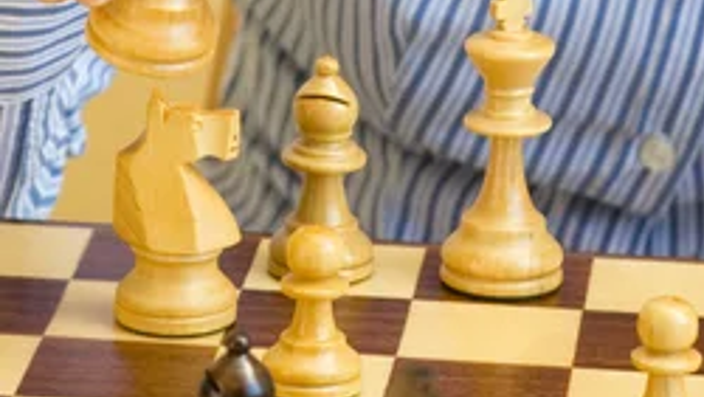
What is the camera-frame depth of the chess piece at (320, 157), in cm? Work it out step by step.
Edge pixels: (322, 58), (357, 284)
Real size parallel to the image plane ≈ 6.8 cm
Size in pixels = √((357 - 322)² + (284 - 58)²) = 229 px
Focal length ≈ 4460 px
Distance = focal length · real size / size in pixels = 4460 · 6.8 / 229 = 132.4 cm
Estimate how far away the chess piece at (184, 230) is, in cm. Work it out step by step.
Edge pixels: (178, 102), (173, 338)
Real size parallel to the image plane ≈ 6.8 cm
Size in pixels = √((178 - 173)² + (338 - 102)²) = 236 px
Distance = focal length · real size / size in pixels = 4460 · 6.8 / 236 = 128.5 cm
